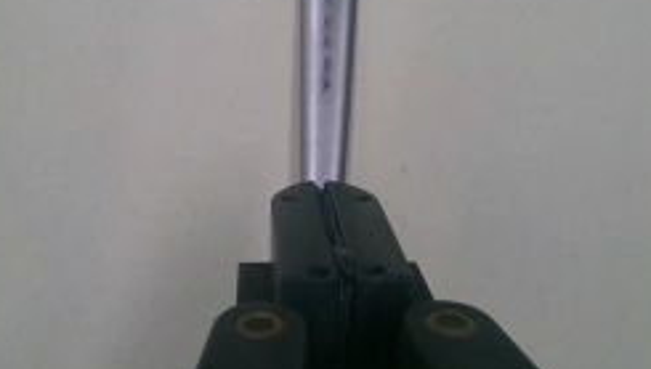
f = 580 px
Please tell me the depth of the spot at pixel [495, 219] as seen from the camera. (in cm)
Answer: 14.3 centimetres
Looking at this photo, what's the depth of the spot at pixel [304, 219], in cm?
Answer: 9.2 centimetres
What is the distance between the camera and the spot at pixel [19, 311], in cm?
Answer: 12.9 centimetres
